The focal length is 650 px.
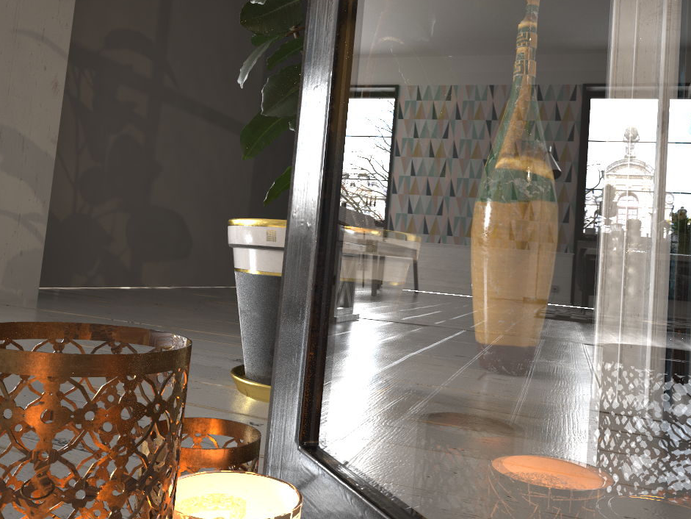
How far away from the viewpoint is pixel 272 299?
41.9 inches

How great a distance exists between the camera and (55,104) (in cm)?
243

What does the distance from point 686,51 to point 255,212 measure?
186 inches

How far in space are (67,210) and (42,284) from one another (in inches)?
14.6

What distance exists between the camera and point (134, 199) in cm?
358

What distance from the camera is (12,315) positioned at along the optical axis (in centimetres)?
191

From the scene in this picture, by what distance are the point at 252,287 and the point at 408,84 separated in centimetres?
67

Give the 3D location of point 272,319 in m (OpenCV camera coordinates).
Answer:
(-0.12, 0.10, 1.07)

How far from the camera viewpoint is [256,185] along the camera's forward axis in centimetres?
489

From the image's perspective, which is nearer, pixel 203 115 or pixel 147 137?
pixel 147 137

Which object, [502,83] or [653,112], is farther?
[502,83]

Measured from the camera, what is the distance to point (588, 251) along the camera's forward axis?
30 cm

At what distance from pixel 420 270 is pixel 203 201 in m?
3.95

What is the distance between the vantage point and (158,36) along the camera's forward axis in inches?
143

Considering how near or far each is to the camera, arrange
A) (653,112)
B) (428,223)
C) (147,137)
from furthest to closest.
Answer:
1. (147,137)
2. (428,223)
3. (653,112)

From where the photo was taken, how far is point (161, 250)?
3869mm

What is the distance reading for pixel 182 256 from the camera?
407 centimetres

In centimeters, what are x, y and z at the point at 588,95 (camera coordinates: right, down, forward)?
(12, -8, 31)

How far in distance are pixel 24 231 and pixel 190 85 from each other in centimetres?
190

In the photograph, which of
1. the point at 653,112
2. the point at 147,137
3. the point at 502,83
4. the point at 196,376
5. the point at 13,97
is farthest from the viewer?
the point at 147,137

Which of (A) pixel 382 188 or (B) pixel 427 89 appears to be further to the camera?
(A) pixel 382 188

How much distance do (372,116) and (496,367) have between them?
0.24m

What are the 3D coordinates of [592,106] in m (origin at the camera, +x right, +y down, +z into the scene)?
(0.12, -0.07, 0.31)
